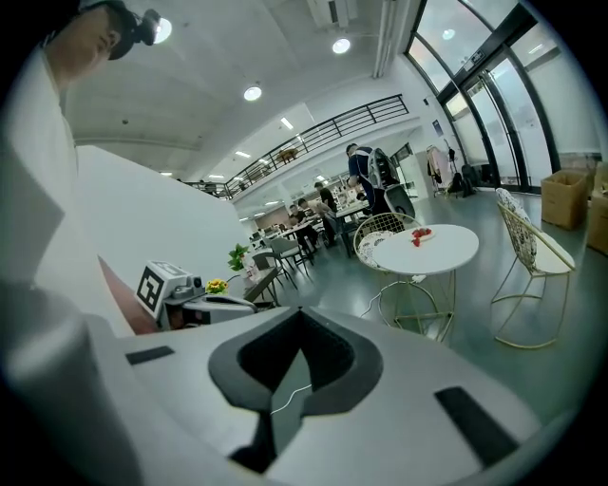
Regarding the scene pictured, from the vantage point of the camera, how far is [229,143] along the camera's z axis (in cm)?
463.8

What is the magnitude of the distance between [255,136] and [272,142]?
2.336 feet

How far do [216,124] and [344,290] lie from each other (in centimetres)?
643.1

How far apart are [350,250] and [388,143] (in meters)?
4.690

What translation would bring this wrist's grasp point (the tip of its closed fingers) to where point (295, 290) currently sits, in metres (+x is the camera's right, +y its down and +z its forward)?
(-0.114, 0.710, 2.025)

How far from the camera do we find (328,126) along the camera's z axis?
406.7 cm

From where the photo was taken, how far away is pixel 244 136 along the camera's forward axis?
4.513m

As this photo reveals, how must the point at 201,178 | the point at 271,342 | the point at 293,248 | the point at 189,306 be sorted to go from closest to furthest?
the point at 271,342 → the point at 189,306 → the point at 293,248 → the point at 201,178

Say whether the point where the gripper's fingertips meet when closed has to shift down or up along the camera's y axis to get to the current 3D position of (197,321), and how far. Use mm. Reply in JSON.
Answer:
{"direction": "down", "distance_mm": 66}

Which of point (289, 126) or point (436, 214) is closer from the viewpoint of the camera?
point (436, 214)

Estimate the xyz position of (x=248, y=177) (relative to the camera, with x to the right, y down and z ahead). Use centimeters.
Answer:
(-227.9, -260.9, 543.4)

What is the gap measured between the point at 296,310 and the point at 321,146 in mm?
5164

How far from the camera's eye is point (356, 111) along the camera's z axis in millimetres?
3673

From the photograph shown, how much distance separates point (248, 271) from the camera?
113.8cm

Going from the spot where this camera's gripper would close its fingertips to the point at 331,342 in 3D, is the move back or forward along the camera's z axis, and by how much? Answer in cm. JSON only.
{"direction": "back", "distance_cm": 4.2}

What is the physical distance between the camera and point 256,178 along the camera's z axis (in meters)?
5.370

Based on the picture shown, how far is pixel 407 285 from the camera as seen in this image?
120.3cm

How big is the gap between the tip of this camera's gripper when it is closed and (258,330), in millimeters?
45

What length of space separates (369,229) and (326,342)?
1257 millimetres

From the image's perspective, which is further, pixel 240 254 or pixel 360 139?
pixel 360 139

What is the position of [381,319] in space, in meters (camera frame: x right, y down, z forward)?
(0.630, 0.637, 1.003)

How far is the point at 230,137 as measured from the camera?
4.430m

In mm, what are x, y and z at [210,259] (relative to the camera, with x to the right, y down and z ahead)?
(-1760, 348, 2428)

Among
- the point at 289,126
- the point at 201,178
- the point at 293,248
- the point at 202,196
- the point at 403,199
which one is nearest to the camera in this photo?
the point at 403,199

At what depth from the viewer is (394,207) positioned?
1.408 meters

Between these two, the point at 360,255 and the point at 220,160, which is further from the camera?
the point at 220,160

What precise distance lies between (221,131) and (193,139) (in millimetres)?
1228
